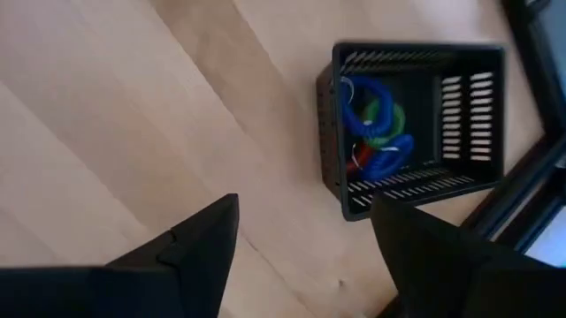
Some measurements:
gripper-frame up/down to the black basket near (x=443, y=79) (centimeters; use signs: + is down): -3.2
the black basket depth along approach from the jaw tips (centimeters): 17.5
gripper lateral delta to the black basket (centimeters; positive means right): 13.7
